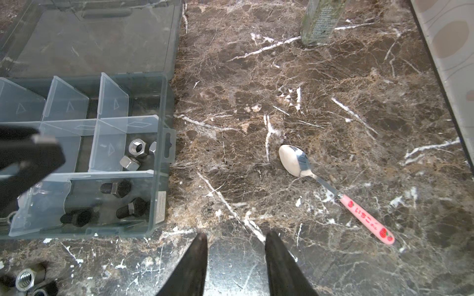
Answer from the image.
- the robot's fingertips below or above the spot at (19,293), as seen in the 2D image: above
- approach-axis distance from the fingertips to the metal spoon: 5.4 in
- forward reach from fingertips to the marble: 8.3 in
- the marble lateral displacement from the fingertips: right 7.1 in
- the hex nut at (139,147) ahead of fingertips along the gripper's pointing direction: 6.6 in
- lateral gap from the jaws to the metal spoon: right 3.3 in
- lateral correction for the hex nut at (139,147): left
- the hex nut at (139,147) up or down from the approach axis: down
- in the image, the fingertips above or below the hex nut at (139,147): below
